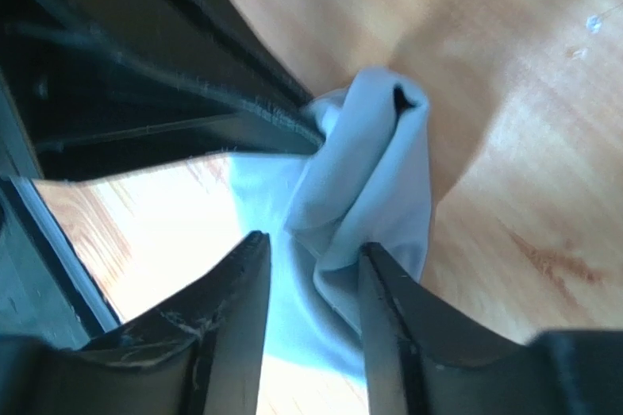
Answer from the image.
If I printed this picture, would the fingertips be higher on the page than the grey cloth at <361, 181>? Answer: no
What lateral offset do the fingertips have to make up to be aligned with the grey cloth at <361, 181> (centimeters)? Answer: 1.4 right
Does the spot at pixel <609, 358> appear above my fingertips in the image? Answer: no
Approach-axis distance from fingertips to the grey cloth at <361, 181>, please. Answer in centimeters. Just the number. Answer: 0.9
